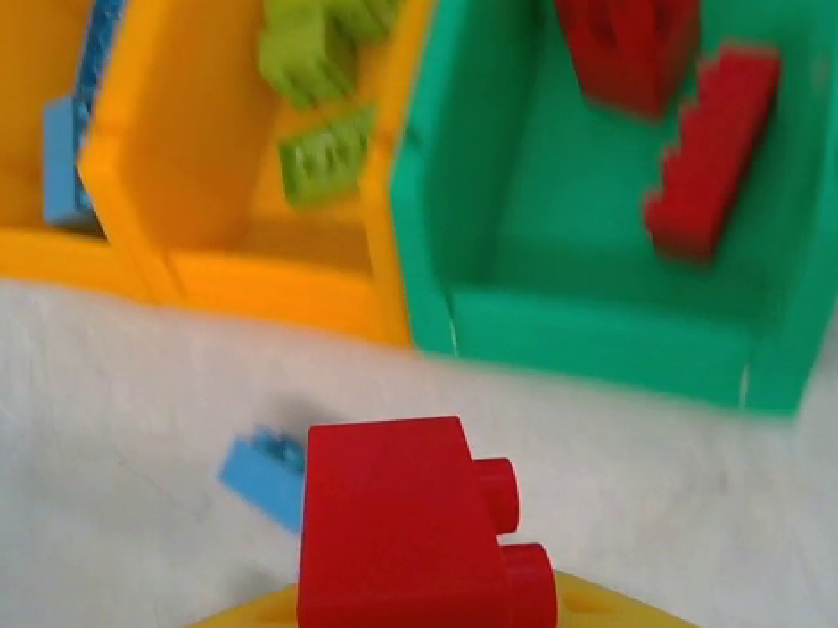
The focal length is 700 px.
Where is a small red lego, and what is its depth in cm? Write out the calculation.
Pixel: (722, 123)
Endpoints: (669, 254), (752, 49)
Size in pixels = sqrt((752 - 669)**2 + (254 - 49)**2) = 221 px
Actual size ~ 6.8 cm
Depth = focal length * actual size / size in pixels = 700 * 6.8 / 221 = 21.5 cm
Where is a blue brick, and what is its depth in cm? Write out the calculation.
Pixel: (264, 471)
Endpoints: (254, 503), (299, 441)
Size in pixels = sqrt((299 - 254)**2 + (503 - 441)**2) = 77 px
Actual size ~ 3.0 cm
Depth = focal length * actual size / size in pixels = 700 * 3.0 / 77 = 27.3 cm
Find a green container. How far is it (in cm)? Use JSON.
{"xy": [521, 179], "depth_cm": 27.3}
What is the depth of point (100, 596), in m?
0.316
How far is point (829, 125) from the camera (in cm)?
16.6
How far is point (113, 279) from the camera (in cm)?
29.8
